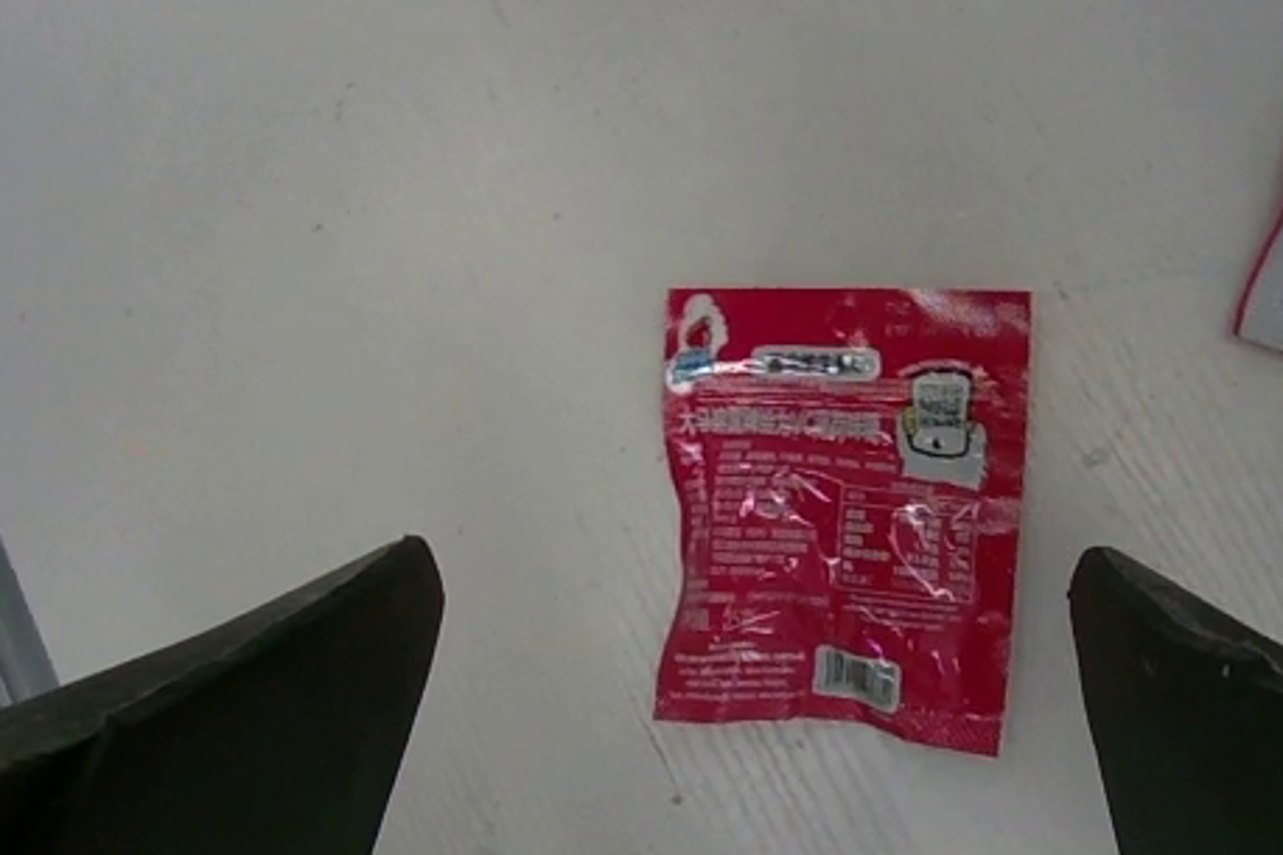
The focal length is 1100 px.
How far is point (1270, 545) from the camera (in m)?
0.248
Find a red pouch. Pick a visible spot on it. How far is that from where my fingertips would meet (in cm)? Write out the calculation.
Where the fingertips would meet: pixel (752, 573), depth ≈ 14.9 cm
Red pouch: pixel (844, 421), depth ≈ 26.6 cm
Forward = object depth − fingertip depth = 26.6 − 14.9 = 11.7 cm
Right of the fingertips ≈ 1.7 cm
Down from the fingertips ≈ -2.4 cm
Straight-line distance = √(forward² + right² + down²) = √(11.7² + 1.7² + (-2.4)²) = 12.1 cm
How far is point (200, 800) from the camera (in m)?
0.092
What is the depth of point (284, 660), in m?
0.106
